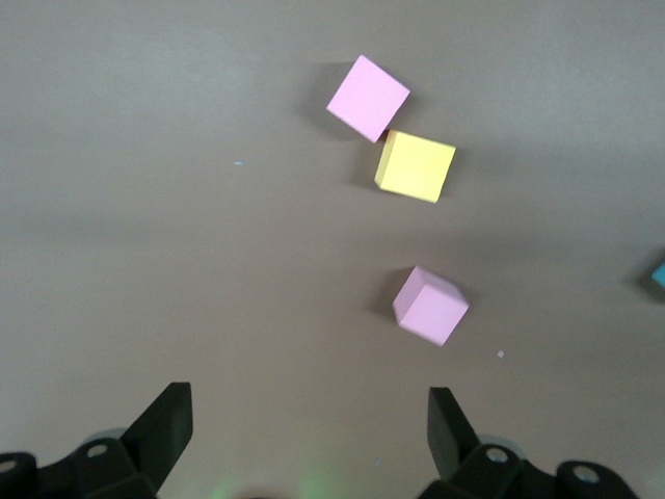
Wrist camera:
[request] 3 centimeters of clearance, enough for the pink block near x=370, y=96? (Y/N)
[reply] N
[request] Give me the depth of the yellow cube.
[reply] 42.2 centimeters
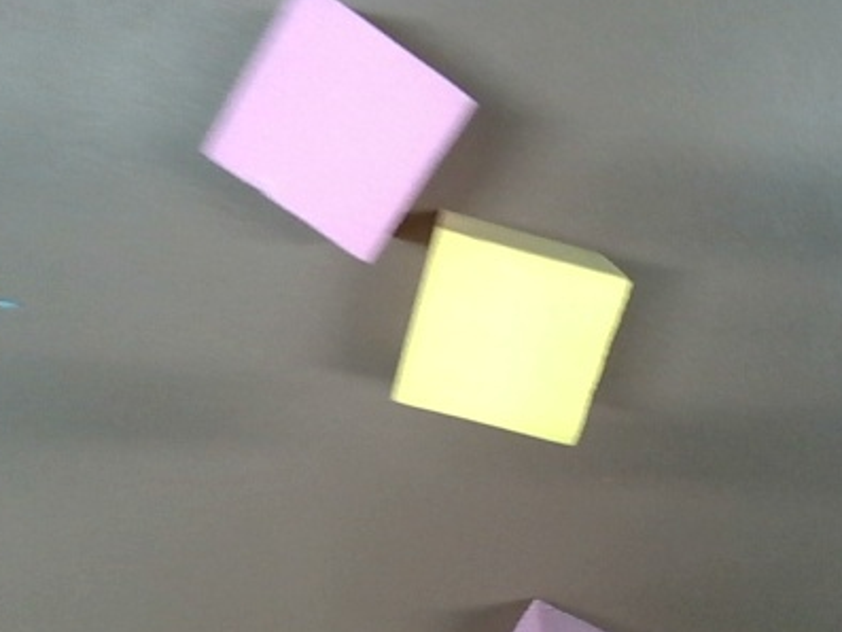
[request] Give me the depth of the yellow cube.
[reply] 26.6 centimeters
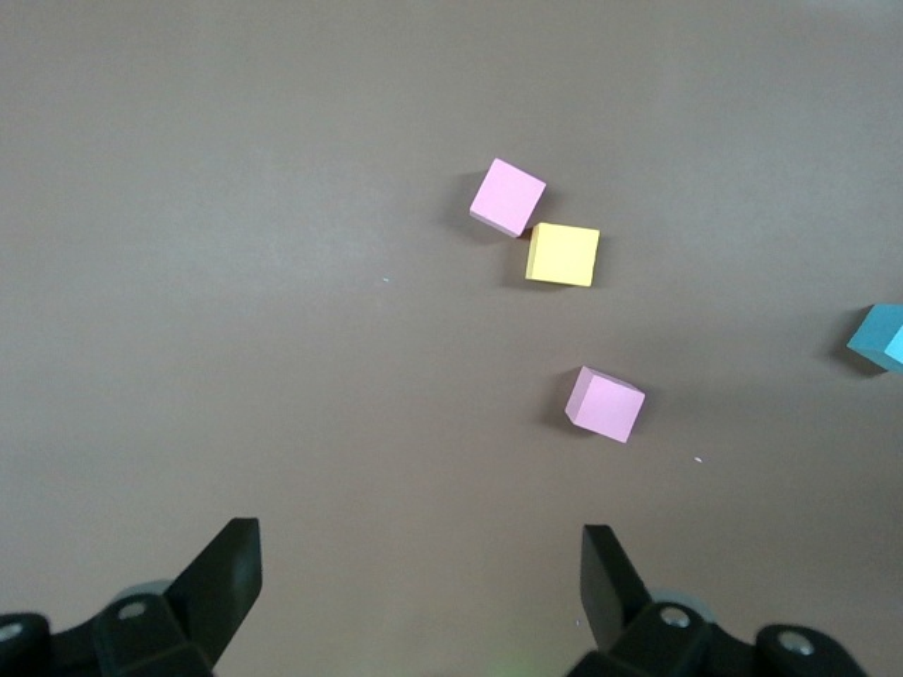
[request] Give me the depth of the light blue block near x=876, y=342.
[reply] 60.4 centimeters
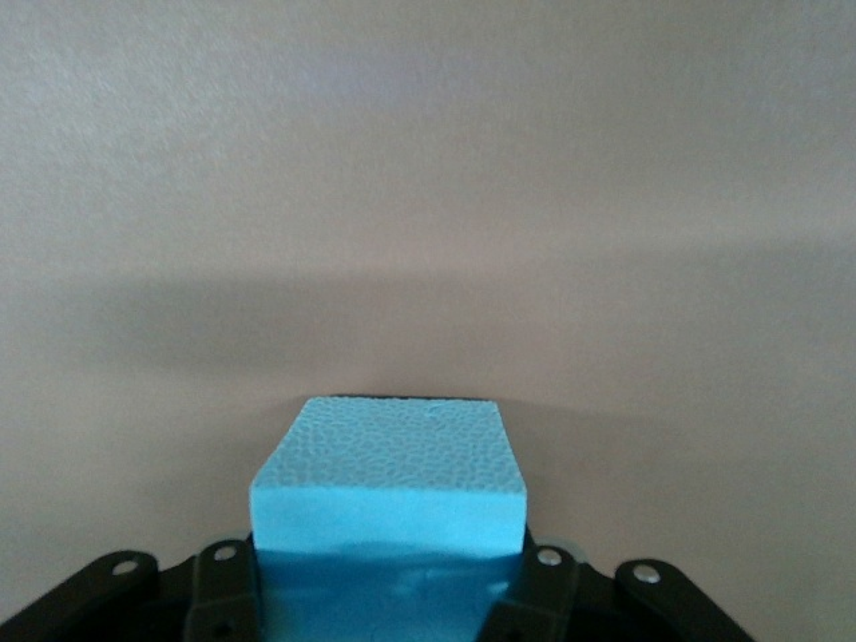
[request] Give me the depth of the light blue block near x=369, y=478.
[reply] 11.1 centimeters
